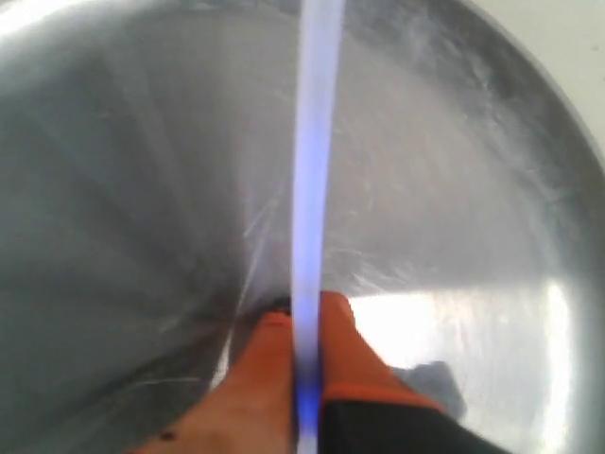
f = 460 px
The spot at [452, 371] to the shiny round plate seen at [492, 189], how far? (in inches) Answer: 2.3 in
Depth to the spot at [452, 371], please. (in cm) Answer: 14.5 cm
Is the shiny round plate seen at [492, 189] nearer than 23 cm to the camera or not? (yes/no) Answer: Yes
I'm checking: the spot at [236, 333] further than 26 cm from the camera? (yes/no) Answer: No
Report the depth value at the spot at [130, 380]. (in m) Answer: 0.131 m
